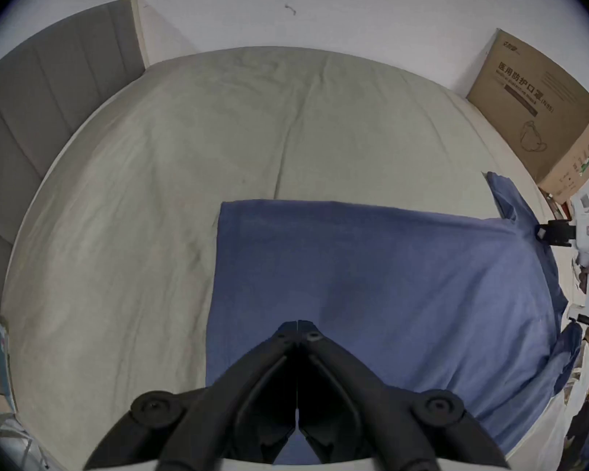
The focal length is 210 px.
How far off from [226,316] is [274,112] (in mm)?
294

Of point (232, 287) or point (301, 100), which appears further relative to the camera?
point (301, 100)

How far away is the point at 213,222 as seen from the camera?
19.1 cm

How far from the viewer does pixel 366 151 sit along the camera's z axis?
26.1 centimetres

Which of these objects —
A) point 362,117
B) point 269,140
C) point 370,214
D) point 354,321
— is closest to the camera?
point 354,321

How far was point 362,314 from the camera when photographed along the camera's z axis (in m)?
0.162

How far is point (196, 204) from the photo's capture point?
0.199 meters

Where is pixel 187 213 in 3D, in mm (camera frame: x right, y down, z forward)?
(-110, -23, 193)

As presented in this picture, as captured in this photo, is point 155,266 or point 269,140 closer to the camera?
point 155,266

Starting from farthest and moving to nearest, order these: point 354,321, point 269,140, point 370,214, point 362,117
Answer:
point 362,117, point 269,140, point 370,214, point 354,321

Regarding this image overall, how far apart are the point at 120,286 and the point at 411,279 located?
0.286m

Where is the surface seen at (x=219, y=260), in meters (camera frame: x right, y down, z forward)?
(-0.066, 0.022, 0.174)

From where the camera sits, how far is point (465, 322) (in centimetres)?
15.9

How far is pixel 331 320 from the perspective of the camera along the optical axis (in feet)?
0.519

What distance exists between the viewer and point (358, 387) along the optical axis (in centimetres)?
5.5

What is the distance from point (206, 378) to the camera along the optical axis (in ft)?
0.417

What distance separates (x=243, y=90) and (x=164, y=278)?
363 millimetres

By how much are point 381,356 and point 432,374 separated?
6.2 cm

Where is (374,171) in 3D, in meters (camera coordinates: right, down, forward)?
(0.102, -0.082, 0.244)

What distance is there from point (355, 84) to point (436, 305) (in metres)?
0.489

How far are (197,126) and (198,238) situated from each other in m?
0.195

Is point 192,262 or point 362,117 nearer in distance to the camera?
point 192,262

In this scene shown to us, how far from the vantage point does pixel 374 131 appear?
29.1 cm
